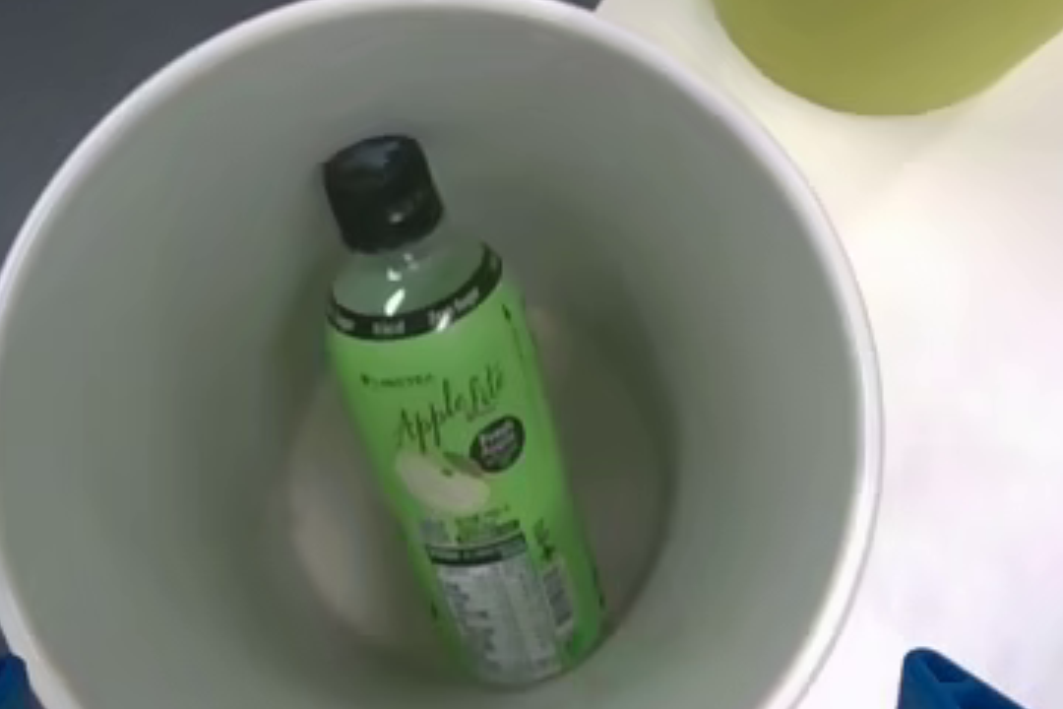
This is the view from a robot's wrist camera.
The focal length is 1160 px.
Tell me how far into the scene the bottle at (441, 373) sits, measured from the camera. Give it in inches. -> 13.3 in.
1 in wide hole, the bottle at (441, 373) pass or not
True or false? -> False.
